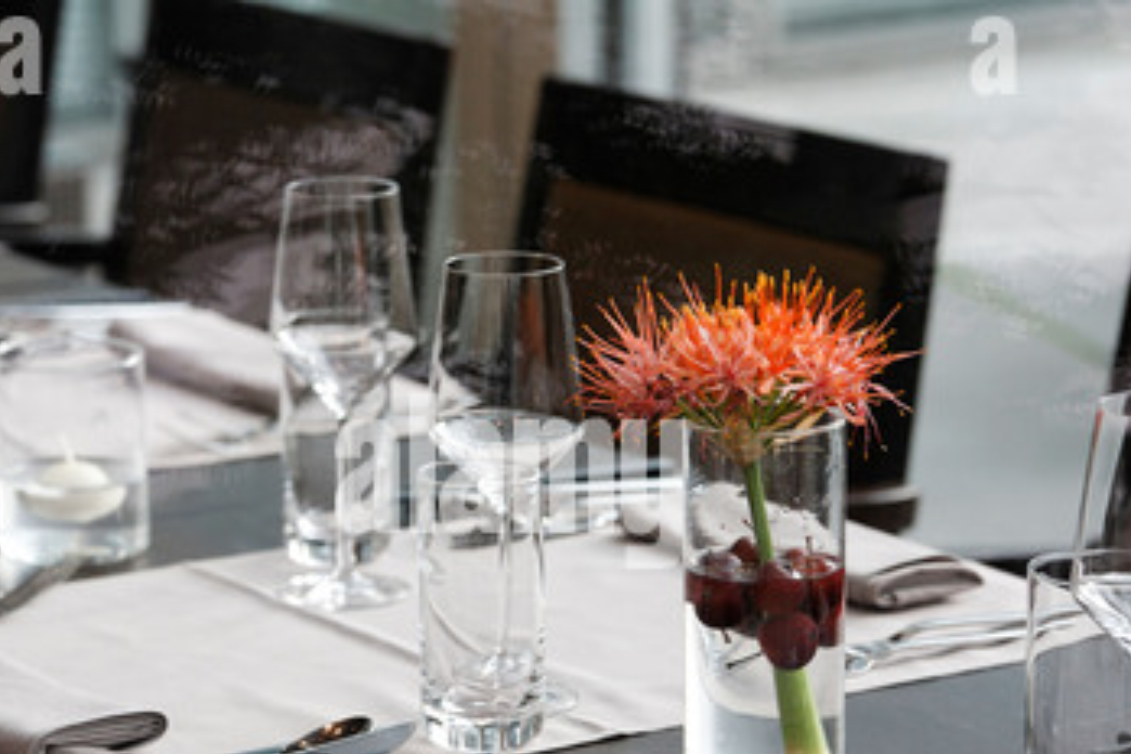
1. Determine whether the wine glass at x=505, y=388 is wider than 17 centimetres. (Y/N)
N
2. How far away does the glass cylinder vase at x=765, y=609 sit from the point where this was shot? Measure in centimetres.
178.9 centimetres
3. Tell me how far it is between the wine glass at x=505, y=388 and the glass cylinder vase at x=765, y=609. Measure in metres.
0.184 metres
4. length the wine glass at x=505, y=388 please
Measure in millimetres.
225 millimetres
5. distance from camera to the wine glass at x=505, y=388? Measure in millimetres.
1879 millimetres
